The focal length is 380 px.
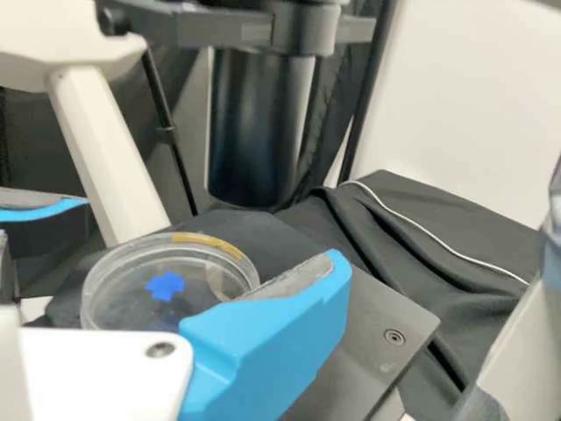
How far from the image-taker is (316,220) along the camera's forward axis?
724 millimetres

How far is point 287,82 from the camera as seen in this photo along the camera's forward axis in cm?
16.0

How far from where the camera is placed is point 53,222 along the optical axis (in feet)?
0.67

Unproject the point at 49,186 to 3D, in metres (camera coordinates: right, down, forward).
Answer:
(-0.496, -0.051, 0.819)

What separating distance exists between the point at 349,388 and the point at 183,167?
0.52 m

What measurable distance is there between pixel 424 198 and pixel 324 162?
347 mm

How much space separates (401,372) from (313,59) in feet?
0.56

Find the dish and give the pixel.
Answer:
(118, 299)

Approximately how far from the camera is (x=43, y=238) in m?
0.20

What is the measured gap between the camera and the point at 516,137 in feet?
2.62

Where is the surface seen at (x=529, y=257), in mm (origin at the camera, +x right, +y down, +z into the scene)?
(454, 87, 715)

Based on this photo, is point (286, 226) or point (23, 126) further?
point (23, 126)

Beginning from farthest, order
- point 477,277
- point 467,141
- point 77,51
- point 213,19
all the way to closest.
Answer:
1. point 467,141
2. point 477,277
3. point 77,51
4. point 213,19

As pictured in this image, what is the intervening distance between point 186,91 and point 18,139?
1.111 ft

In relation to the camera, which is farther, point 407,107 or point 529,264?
point 407,107

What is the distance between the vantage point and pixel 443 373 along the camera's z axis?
0.45 metres

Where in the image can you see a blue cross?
(164, 284)

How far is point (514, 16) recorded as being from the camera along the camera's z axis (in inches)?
29.18

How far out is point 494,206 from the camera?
865 millimetres
